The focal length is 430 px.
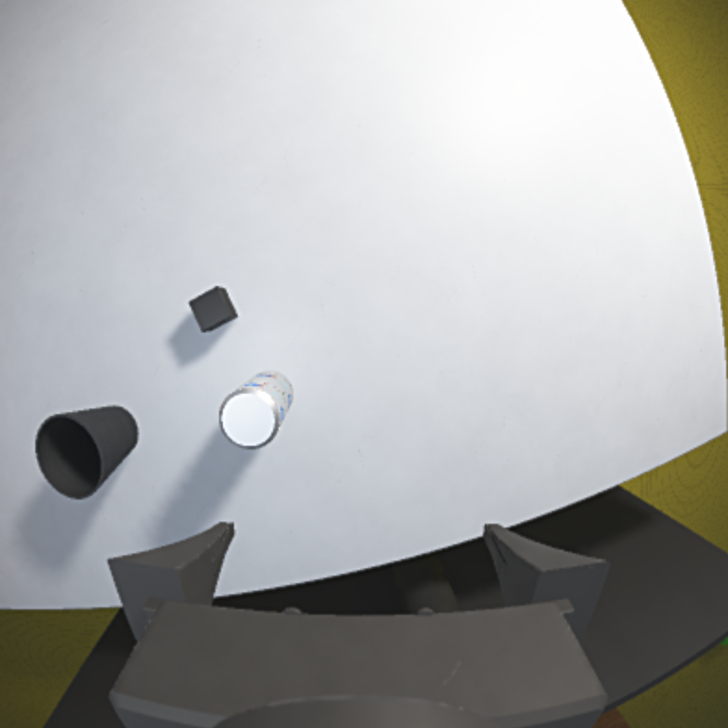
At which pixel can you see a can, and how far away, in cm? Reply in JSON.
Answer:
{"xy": [257, 409], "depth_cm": 34.1}

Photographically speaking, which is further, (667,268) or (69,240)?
(667,268)

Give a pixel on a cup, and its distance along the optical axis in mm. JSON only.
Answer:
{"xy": [78, 452], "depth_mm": 415}

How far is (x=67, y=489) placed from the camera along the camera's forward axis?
1.186 ft

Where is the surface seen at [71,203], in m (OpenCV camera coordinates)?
(-0.374, -0.211, 0.430)

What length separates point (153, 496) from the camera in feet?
1.56

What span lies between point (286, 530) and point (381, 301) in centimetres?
29.9

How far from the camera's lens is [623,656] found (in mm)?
448

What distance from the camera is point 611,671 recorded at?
43.1 centimetres

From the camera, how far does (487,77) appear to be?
45.1 cm

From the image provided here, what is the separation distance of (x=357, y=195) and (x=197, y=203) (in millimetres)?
186

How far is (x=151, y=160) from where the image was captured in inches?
17.09

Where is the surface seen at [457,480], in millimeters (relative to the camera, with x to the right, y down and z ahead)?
(116, 142, 501)

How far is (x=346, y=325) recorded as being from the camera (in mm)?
472

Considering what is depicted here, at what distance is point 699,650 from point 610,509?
1.575 feet

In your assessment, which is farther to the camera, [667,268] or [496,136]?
[667,268]

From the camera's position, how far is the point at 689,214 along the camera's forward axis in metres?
0.49

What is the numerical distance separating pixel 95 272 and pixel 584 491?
70.3 centimetres

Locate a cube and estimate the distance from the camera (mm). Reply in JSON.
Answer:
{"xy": [212, 309], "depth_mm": 424}
